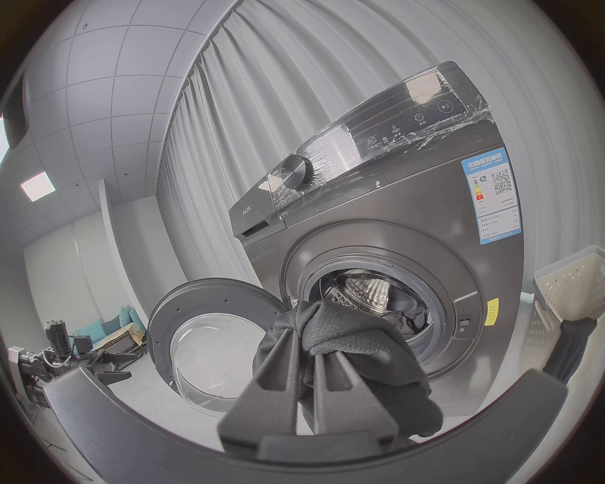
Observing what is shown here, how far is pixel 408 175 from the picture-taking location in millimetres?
179

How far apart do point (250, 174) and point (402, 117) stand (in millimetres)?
1058

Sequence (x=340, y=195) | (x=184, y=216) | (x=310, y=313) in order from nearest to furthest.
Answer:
1. (x=310, y=313)
2. (x=340, y=195)
3. (x=184, y=216)

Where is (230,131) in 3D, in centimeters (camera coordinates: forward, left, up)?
(102.1, 54.1, 82.2)

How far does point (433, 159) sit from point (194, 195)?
6.960 ft

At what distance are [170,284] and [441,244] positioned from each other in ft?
13.95

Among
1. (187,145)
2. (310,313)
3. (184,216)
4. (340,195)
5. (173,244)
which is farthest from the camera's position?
(173,244)

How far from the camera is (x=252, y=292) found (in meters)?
0.39

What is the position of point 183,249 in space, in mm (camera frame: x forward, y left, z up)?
(2636, 2223, -143)

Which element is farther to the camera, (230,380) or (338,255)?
(230,380)

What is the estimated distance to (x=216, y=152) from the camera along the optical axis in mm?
1160

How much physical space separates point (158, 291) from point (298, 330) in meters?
4.19

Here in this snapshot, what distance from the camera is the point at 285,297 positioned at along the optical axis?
44.6 centimetres

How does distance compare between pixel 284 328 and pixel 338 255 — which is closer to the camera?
pixel 284 328

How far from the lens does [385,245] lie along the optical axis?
0.785 ft

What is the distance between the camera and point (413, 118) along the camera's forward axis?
0.15 metres

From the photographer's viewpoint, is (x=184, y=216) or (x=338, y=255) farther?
(x=184, y=216)

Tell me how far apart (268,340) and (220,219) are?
1.57 m

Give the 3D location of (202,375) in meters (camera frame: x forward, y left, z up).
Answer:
(0.327, 0.278, -0.373)

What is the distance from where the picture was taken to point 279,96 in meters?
0.77

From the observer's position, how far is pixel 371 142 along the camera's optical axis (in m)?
0.19

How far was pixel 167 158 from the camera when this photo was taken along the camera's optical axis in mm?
2044

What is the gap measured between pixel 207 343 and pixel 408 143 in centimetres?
56.7
